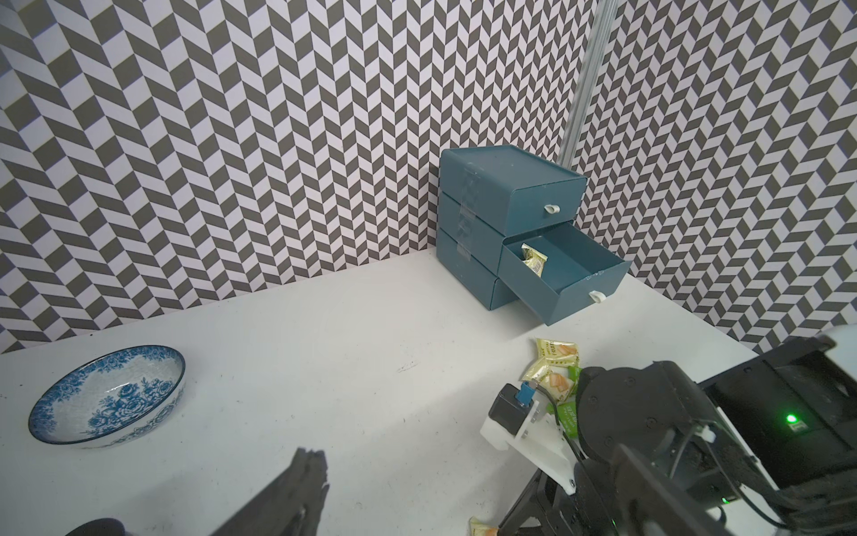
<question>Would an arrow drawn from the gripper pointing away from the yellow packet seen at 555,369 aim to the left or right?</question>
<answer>Left.</answer>
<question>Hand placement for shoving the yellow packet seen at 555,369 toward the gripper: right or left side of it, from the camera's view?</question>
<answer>Right.</answer>
